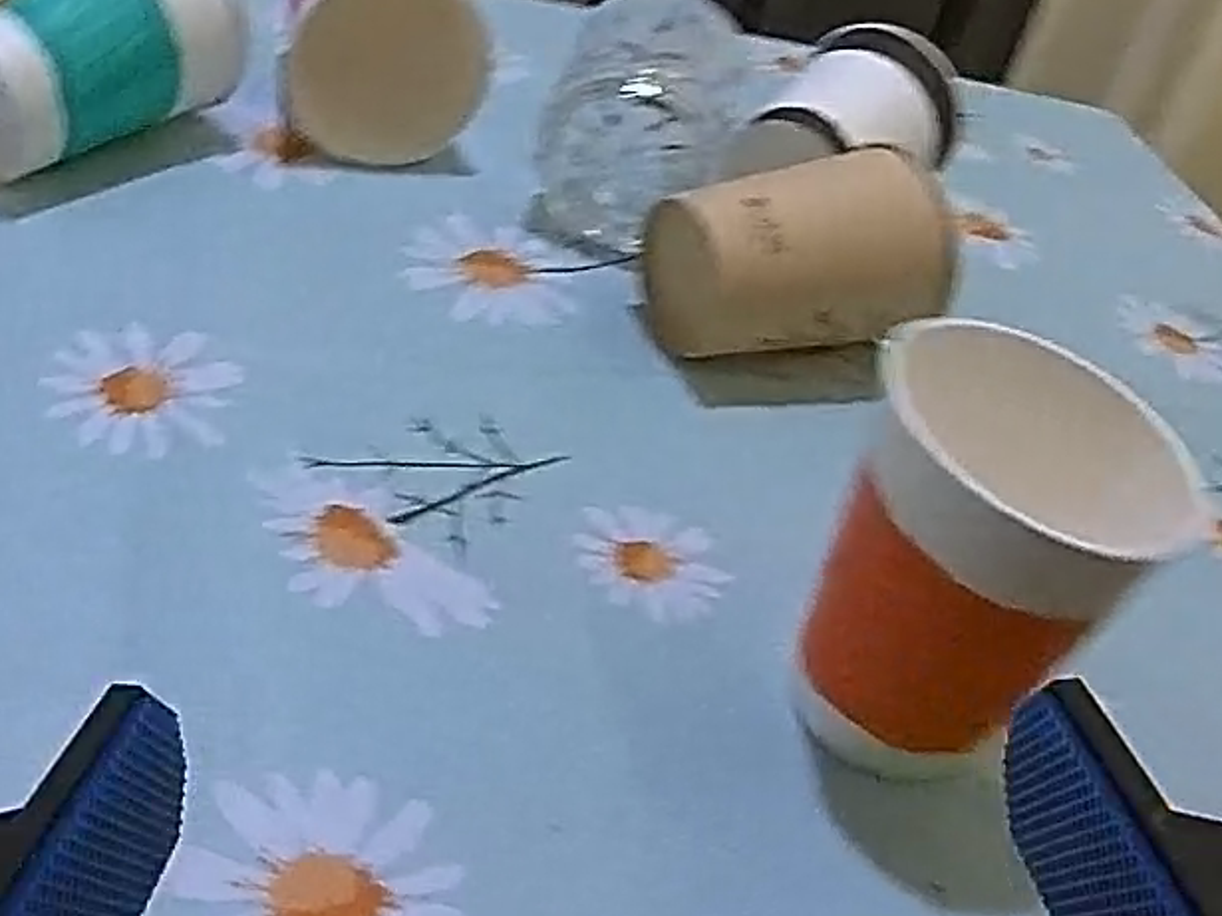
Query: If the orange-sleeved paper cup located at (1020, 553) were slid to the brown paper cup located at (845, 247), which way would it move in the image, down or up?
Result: up
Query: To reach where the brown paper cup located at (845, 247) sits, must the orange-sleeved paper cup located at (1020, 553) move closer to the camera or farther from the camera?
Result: farther
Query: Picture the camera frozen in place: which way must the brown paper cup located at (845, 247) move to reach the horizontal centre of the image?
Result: left
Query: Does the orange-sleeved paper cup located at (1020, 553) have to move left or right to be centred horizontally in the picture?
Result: left
